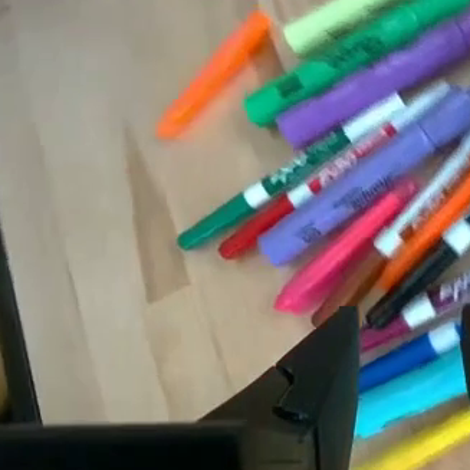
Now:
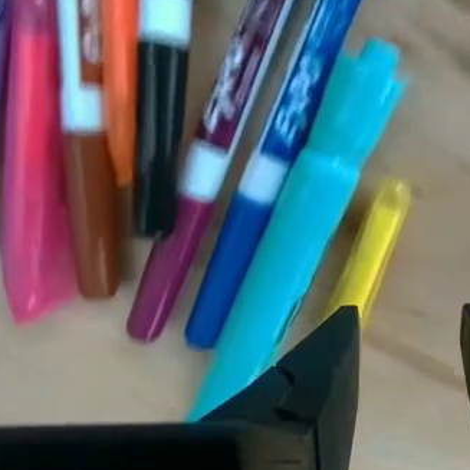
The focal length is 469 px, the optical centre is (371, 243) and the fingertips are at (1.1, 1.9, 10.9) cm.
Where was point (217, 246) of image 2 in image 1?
[395, 350]
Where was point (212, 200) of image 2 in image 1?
[411, 327]
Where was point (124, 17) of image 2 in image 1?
[441, 223]
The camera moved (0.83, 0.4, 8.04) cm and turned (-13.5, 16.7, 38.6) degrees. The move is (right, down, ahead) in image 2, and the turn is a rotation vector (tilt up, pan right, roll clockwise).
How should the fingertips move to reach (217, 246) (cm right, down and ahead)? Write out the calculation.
Same point in image 1: (395, 350)
Lens distortion: small
Corrected for the turn = (395, 350) rotated by (13.5, -16.7, -38.6) degrees = (293, 252)
Disparity in x = 293 - 217 = 76 px
Pixels from centre = 293 - 371 = -78 px
Depth = (focal length * move right - pixels from centre * move ahead) / disparity = (469 * 0.83 - (-78) * 8.04) / 76 = (389.27 - (-627.12)) / 76 = 1016.39 / 76 = 13.4 cm
Right of the camera = (x - centre x) * depth / focal length = (217 - 371) * 13.4 / 469 = -4.4 cm
Down from the camera = (y - centre y) * depth / focal length = (246 - 243) * 13.4 / 469 = 0.1 cm
From the fingertips = (right, down, depth) - fingertips = (-4.4, 0.1, 13.4) - (1.1, 1.9, 10.9) = (-5.5, -1.8, 2.5) cm
Between the fingers? no
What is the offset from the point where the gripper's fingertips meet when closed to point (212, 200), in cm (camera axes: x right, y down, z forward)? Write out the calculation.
Same point in image 1: (411, 327)
Lens distortion: small
Corrected for the turn = (411, 327) rotated by (13.5, -16.7, -38.6) degrees = (291, 225)
Disparity in x = 291 - 212 = 79 px
Pixels from centre = 291 - 371 = -80 px
Depth = (focal length * move right - pixels from centre * move ahead) / disparity = (469 * 0.83 - (-80) * 8.04) / 79 = (389.27 - (-643.2)) / 79 = 1032.47 / 79 = 13.1 cm
Right of the camera = (x - centre x) * depth / focal length = (212 - 371) * 13.1 / 469 = -4.4 cm
Down from the camera = (y - centre y) * depth / focal length = (200 - 243) * 13.1 / 469 = -1.2 cm
From the fingertips = (right, down, depth) - fingertips = (-4.4, -1.2, 13.1) - (1.1, 1.9, 10.9) = (-5.5, -3.1, 2.2) cm
Between the fingers? no
